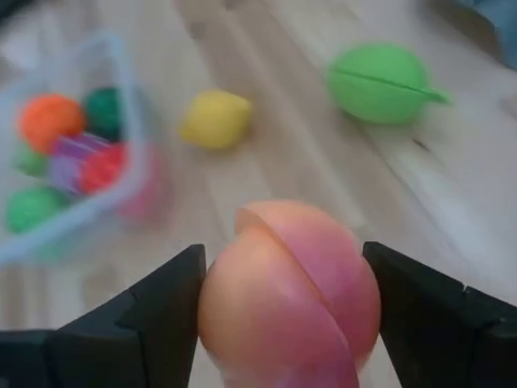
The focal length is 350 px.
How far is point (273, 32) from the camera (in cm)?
32.0
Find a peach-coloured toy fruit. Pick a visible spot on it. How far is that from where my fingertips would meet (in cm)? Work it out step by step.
Where the fingertips would meet: pixel (285, 256), depth ≈ 10.9 cm
Peach-coloured toy fruit: pixel (289, 316), depth ≈ 7.4 cm
Forward = object depth - fingertip depth = 7.4 - 10.9 = -3.5 cm
Right of the fingertips ≈ -0.2 cm
Down from the fingertips ≈ 0.7 cm
Straight-line distance = √(forward² + right² + down²) = √((-3.5)² + (-0.2)² + 0.7²) = 3.6 cm
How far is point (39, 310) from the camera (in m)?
0.294
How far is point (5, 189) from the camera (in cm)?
37.4
